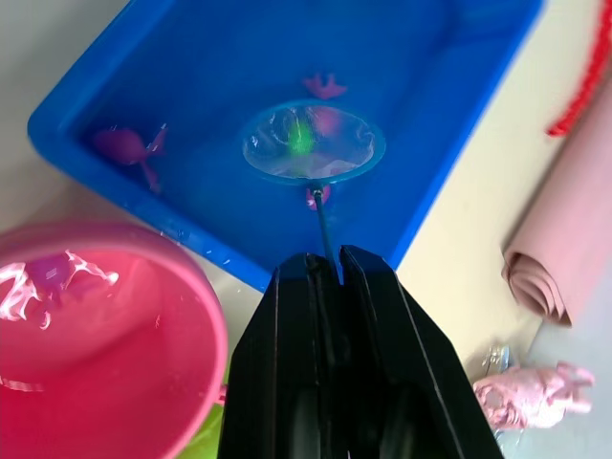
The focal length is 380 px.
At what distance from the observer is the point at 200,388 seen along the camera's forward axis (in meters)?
0.174

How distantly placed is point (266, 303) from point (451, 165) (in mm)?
210

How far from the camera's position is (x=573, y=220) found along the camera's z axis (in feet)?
1.497

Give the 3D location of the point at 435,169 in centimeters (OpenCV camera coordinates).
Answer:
(8.5, -3.7, 24.4)

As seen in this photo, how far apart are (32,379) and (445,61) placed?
13.27 inches

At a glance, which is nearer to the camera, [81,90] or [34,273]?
[81,90]

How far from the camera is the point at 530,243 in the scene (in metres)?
0.452

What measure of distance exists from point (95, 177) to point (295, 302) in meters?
0.103

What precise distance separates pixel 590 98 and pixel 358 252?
58.9 cm

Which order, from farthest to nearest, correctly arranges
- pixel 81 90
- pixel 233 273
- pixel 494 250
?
pixel 494 250 → pixel 233 273 → pixel 81 90

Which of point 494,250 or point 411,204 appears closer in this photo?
point 411,204

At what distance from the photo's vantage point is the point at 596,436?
49.2 cm

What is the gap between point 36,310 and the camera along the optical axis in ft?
0.616

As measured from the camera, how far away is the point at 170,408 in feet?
0.583

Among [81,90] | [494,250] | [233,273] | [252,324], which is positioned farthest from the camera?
[494,250]

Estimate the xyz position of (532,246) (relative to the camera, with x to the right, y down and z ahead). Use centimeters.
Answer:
(27.4, 2.4, 45.0)

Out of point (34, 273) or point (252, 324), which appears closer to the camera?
point (252, 324)

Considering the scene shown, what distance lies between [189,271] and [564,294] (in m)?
0.506

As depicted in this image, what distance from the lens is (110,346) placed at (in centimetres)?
20.5

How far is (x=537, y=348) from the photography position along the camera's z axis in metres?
0.571

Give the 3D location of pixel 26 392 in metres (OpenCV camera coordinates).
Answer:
(-0.141, 0.084, 0.187)

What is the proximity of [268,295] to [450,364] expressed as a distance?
0.111 feet

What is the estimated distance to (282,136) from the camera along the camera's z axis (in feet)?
0.664
